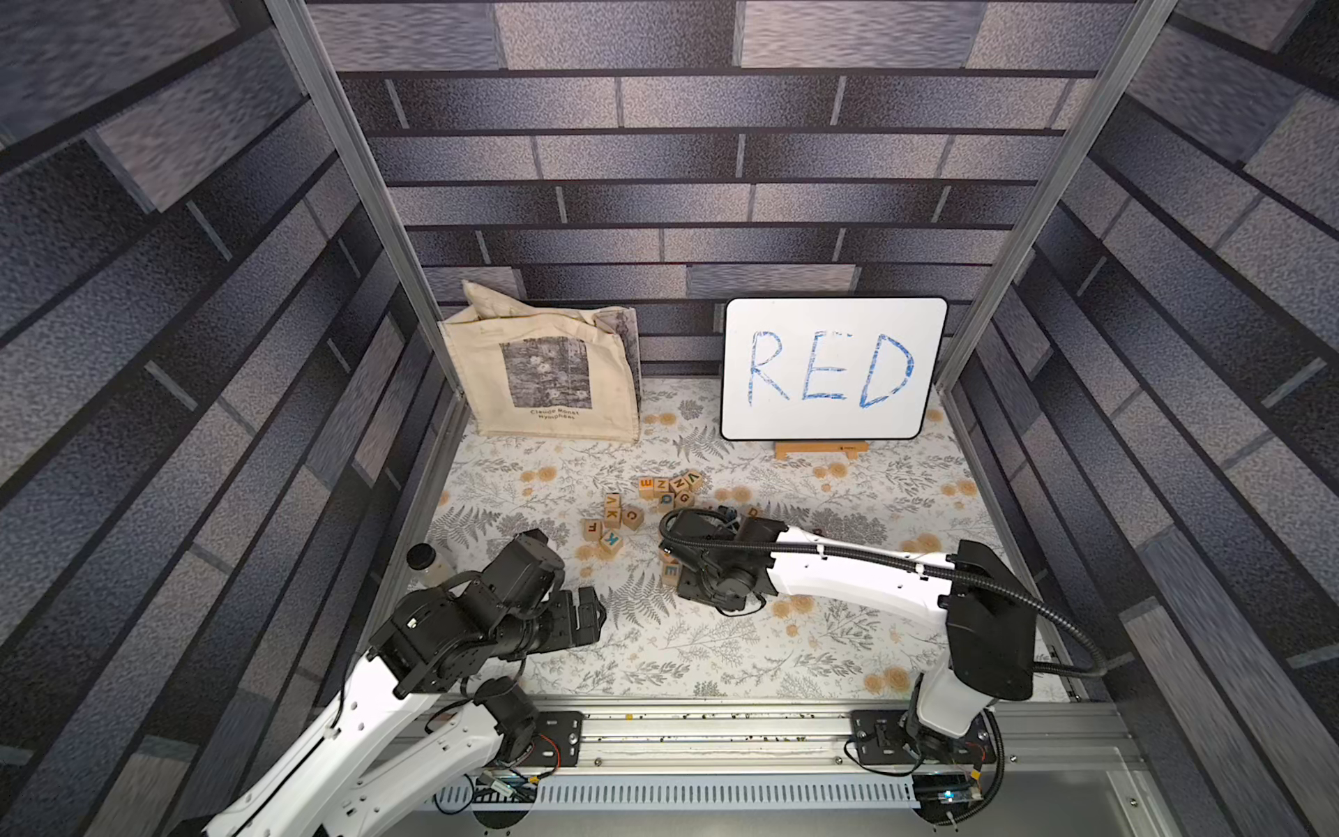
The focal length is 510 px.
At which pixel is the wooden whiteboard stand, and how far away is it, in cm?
(782, 449), 106.8 cm
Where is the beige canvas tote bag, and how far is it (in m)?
(521, 367), 1.008 m
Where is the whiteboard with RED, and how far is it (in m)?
(840, 367), 0.984 m
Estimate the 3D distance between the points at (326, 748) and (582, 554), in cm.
55.0
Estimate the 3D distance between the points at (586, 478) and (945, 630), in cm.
74.4
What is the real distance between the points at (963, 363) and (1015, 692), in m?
0.924
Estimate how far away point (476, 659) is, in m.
0.468
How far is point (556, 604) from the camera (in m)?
0.607
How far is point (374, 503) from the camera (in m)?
0.931
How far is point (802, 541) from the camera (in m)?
0.560
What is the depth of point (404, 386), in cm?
103.7
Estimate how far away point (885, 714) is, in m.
0.769
